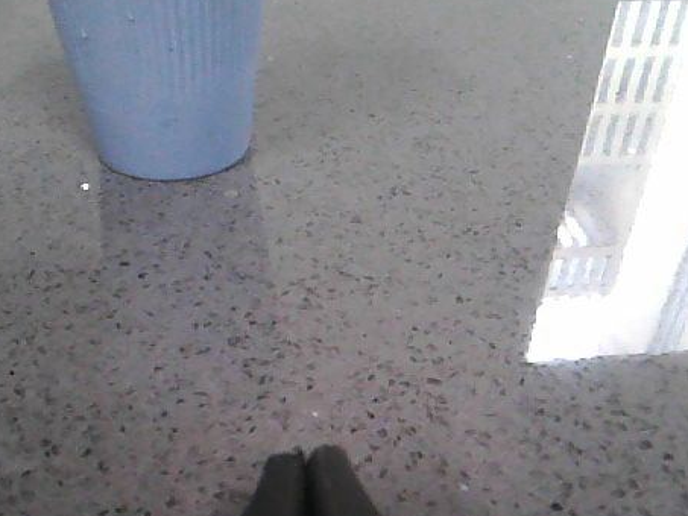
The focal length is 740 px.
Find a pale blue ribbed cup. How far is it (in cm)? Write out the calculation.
Location: (158, 55)
Opposite edges: (72, 68), (255, 68)
Size in the image = 255 - 72 = 183 px
Real size: about 6.1 cm
Distance from the camera = focal length * real size / size in the image = 740 * 6.1 / 183 = 24.7 cm
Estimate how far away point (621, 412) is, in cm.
17.5
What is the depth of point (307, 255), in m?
0.226
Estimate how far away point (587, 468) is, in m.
0.161
